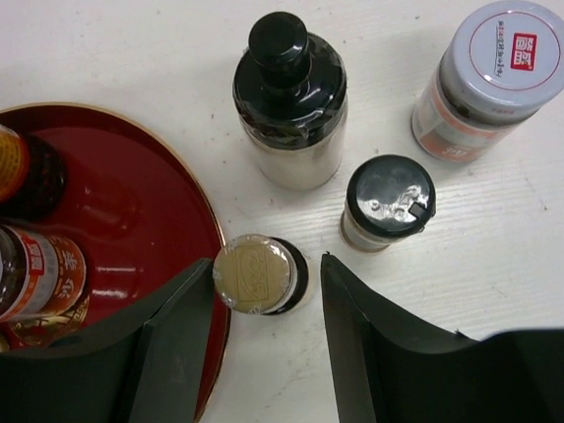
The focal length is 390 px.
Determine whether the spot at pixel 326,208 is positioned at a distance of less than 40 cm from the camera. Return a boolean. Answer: True
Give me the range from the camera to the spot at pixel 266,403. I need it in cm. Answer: 26.8 cm
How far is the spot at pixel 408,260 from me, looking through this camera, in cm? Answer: 27.7 cm
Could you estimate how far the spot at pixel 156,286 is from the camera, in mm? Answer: 288 mm
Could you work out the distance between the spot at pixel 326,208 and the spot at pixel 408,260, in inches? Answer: 2.8 in
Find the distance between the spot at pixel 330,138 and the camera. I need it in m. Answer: 0.215 m
